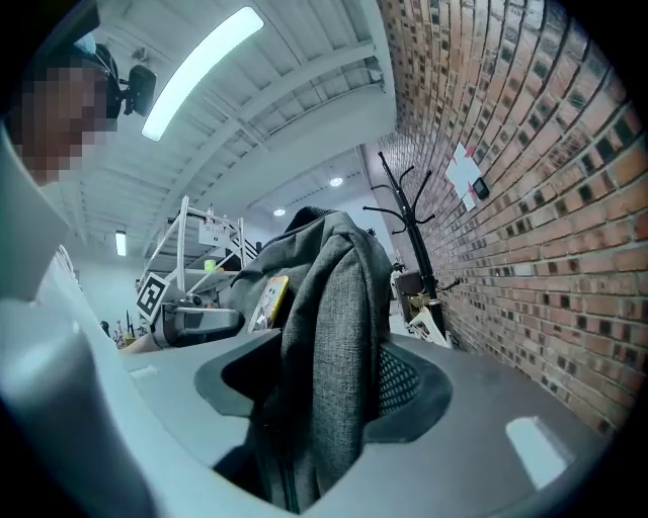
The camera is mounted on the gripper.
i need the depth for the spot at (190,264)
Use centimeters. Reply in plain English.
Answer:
The spot at (190,264) lies at roughly 187.6 cm from the camera.
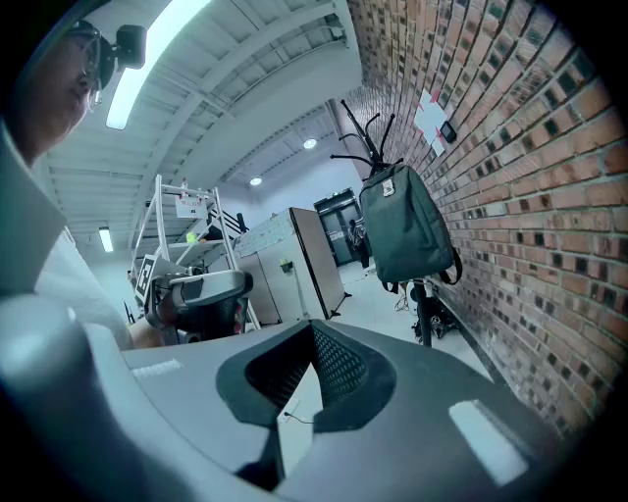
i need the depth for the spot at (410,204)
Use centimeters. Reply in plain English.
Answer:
The spot at (410,204) lies at roughly 45.0 cm from the camera.
